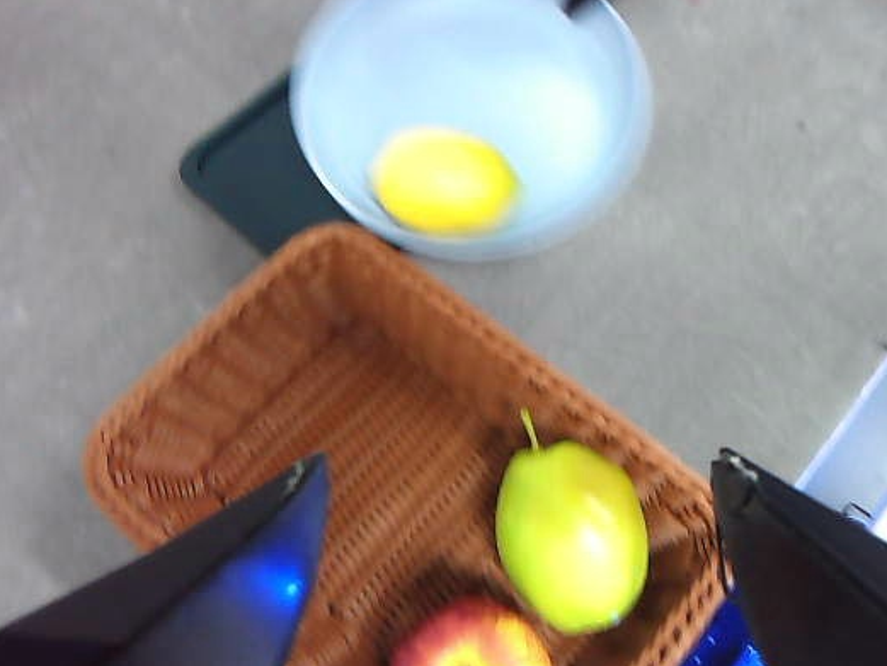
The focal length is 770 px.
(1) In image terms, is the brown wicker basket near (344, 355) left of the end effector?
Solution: yes
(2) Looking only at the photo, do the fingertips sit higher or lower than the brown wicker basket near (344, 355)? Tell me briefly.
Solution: The fingertips are lower in the photo.
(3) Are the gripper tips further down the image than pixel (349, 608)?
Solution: No.
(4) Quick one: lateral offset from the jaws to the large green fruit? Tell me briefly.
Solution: For the large green fruit: 2.3 cm right.
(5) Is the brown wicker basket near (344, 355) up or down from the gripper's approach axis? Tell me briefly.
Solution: Move the gripper down.
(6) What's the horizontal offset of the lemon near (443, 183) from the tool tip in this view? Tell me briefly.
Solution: It's 4.7 cm left.
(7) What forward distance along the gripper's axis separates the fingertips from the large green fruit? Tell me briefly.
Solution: Still 18.5 cm.
